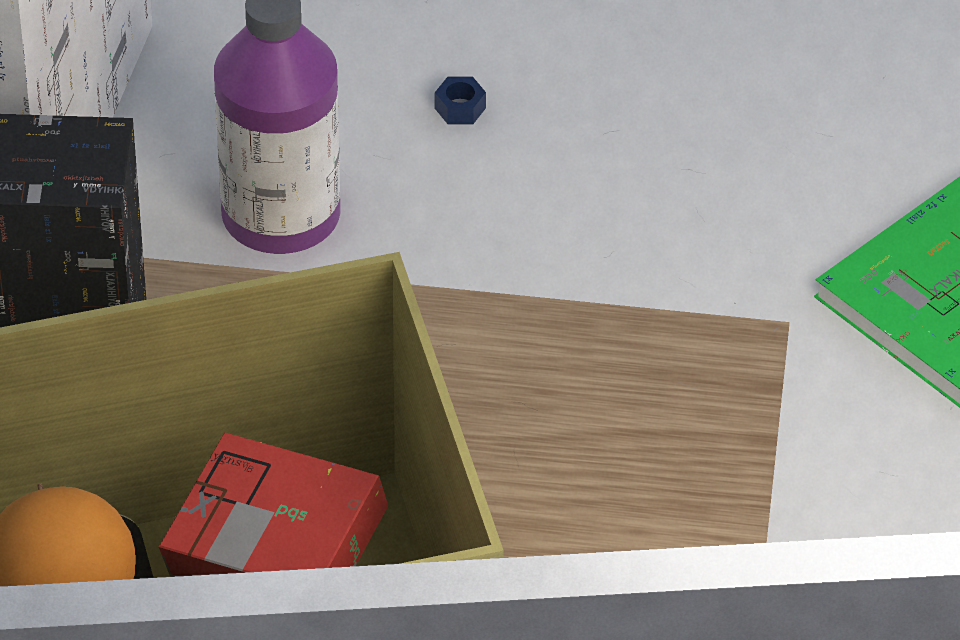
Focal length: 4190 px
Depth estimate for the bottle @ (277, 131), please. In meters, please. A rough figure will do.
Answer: 2.3 metres
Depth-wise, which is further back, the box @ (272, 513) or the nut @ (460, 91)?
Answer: the nut
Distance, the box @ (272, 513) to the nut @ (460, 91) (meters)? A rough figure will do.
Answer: 0.4 metres
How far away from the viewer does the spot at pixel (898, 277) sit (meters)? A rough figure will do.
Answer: 2.3 metres
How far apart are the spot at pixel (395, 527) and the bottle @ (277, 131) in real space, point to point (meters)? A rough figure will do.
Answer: 0.2 metres
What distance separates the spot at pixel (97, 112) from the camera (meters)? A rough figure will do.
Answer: 2.4 metres
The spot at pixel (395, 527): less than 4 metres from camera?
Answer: yes
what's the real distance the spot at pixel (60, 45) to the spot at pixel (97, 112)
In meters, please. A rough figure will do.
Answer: 0.1 metres
